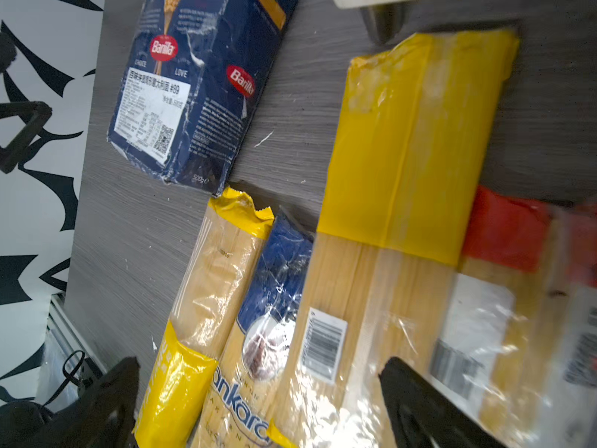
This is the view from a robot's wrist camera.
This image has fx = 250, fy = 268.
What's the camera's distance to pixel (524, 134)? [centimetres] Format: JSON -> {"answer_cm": 16.7}
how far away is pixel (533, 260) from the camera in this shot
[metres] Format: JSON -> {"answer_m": 0.137}
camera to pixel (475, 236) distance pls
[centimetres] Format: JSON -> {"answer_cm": 15.2}
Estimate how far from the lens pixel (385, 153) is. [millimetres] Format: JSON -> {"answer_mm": 164}
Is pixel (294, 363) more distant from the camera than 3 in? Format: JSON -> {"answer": true}
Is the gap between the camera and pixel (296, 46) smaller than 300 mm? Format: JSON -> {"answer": true}
